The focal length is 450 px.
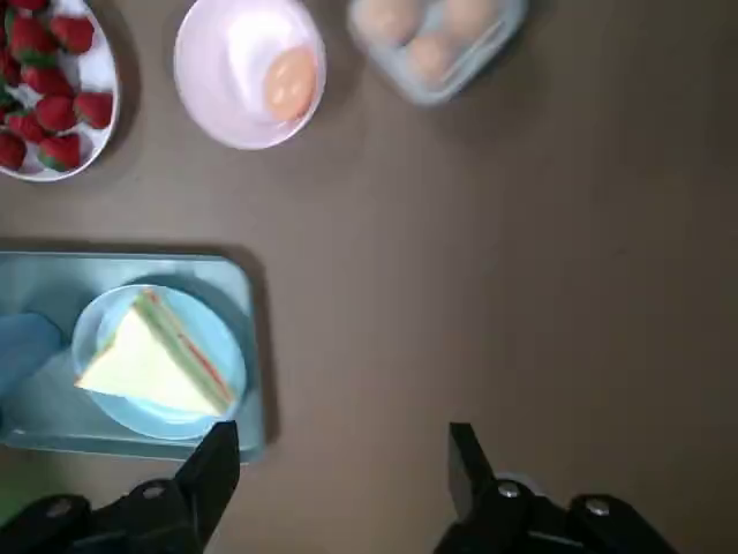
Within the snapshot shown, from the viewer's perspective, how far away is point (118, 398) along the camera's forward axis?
1.628ft

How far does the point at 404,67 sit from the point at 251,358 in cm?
32.2

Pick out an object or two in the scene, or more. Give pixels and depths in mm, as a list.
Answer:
- triangular sandwich (156, 362): 430 mm

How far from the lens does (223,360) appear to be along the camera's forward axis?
1.558ft

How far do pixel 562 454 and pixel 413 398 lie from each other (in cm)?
17.7

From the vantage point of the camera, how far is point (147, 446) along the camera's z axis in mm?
532

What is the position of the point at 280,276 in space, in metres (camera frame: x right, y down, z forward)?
(-0.091, -0.003, 0.452)

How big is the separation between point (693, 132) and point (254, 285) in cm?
42.0

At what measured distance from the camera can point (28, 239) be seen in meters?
0.464

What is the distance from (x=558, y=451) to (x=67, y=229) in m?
0.574

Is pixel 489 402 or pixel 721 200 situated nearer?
pixel 721 200

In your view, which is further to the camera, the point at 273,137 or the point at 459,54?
the point at 273,137

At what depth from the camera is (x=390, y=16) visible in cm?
31.8

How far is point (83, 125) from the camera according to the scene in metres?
0.410

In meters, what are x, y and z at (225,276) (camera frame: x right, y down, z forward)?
(-0.147, -0.003, 0.452)

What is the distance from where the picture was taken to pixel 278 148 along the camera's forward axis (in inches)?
16.12

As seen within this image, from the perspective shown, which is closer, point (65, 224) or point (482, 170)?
point (482, 170)

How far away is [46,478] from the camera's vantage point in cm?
57.4
